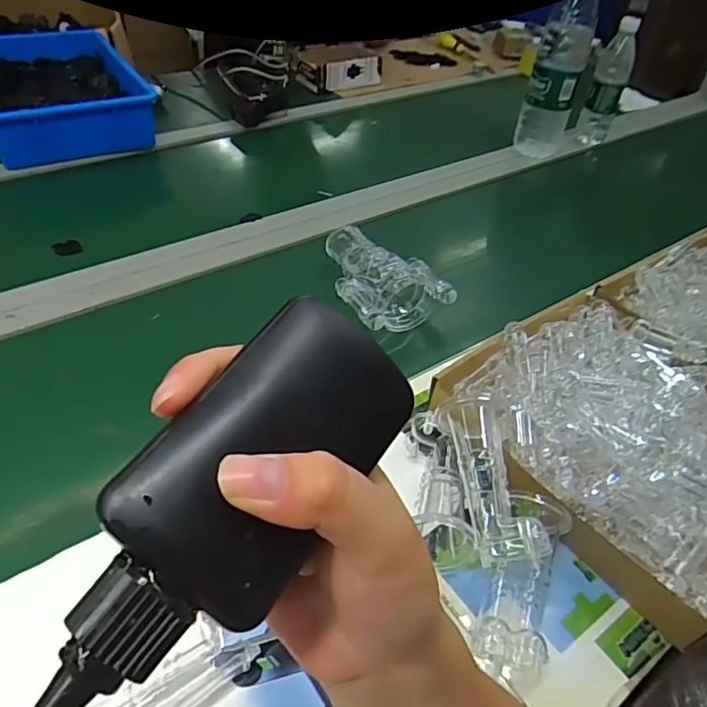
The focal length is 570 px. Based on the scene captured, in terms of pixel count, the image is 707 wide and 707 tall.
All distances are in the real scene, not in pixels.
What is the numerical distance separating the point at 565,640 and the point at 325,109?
3.787ft

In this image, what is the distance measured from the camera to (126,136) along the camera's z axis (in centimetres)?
97.9

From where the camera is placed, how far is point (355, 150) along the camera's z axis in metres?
1.656

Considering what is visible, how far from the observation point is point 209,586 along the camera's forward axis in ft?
0.488

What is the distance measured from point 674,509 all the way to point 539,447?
0.387 ft

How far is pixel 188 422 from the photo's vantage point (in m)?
0.155

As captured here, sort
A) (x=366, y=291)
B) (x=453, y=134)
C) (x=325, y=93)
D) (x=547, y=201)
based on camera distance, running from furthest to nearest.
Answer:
(x=453, y=134)
(x=325, y=93)
(x=547, y=201)
(x=366, y=291)

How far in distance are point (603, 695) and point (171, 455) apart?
425 mm

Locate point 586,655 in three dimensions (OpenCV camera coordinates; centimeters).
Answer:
(18.1, 23.5, 43.9)

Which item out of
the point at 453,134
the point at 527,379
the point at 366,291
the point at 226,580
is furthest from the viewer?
the point at 453,134

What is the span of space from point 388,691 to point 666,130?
144.8cm

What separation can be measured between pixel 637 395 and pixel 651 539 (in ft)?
0.452

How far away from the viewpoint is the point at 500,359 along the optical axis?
606mm

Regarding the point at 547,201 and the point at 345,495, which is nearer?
the point at 345,495

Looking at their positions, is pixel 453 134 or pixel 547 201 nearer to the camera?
pixel 547 201

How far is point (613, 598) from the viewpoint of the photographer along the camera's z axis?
0.479 metres

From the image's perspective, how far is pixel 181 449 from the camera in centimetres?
15.2

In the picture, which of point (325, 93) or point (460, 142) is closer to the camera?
point (325, 93)

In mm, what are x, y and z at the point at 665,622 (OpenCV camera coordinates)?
(248, 214, 448)

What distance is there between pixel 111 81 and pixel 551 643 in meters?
1.234

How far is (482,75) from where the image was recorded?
4.848ft

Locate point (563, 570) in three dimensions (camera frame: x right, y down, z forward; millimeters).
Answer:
(182, 188, 491)

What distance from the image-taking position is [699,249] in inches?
31.57
